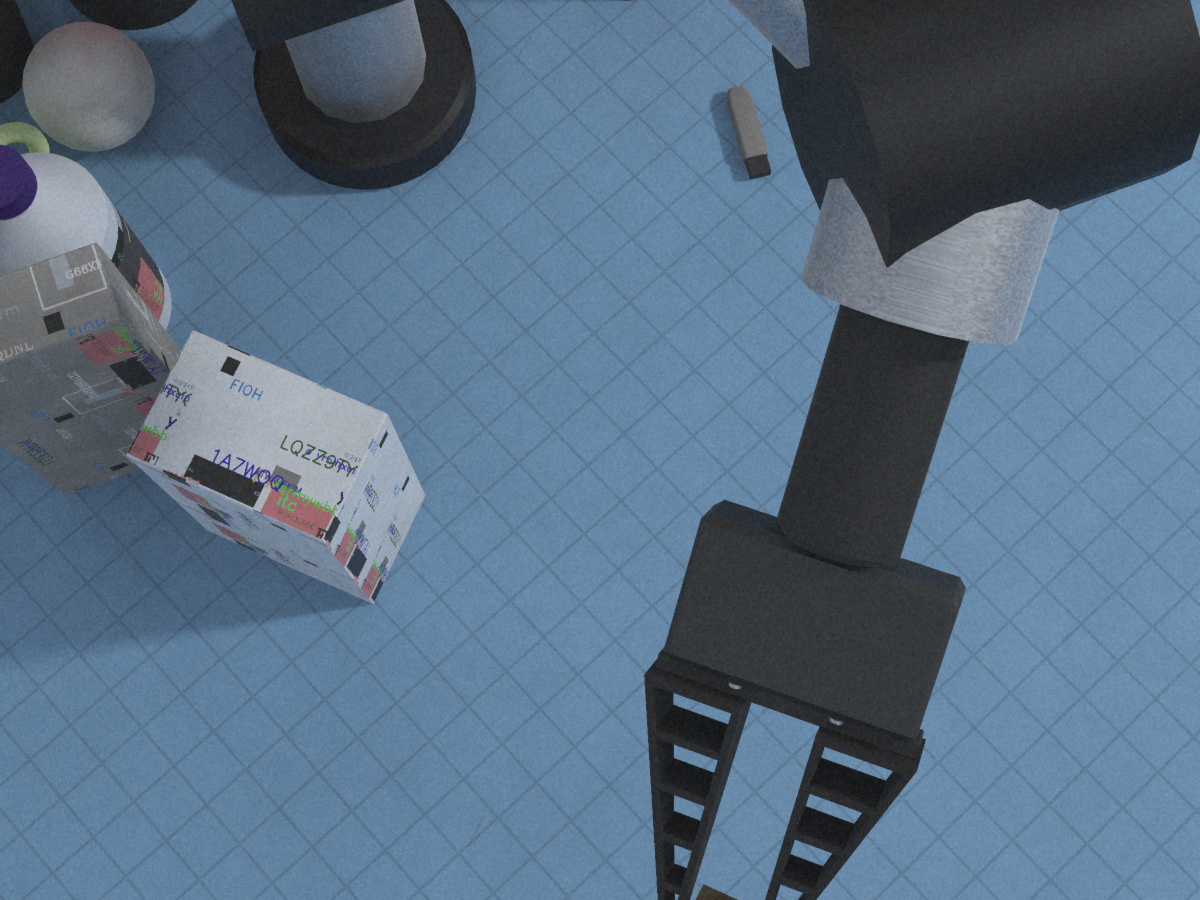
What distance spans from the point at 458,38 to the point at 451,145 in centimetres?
5.6

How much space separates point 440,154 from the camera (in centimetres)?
93.4

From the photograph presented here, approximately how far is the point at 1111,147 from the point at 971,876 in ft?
1.52

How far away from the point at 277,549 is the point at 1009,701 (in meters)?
0.37

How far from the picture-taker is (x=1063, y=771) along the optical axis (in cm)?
86.1

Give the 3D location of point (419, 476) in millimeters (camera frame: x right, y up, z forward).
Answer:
(-93, -14, 902)

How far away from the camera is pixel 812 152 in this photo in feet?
1.76

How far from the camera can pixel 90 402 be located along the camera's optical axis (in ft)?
2.61

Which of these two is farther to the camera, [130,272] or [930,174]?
[130,272]

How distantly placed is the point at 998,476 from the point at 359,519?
33.3 cm

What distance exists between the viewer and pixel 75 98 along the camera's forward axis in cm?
89.2

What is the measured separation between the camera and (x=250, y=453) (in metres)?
0.75

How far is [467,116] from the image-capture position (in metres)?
0.94

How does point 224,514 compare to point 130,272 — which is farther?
point 130,272

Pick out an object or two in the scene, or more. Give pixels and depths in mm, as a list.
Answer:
- ball [88, 86]: 891 mm
- box [77, 367]: 753 mm

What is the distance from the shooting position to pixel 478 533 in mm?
894

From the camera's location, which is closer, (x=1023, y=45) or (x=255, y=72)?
(x=1023, y=45)

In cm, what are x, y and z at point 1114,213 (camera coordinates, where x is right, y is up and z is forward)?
(27.4, 12.6, 93.5)
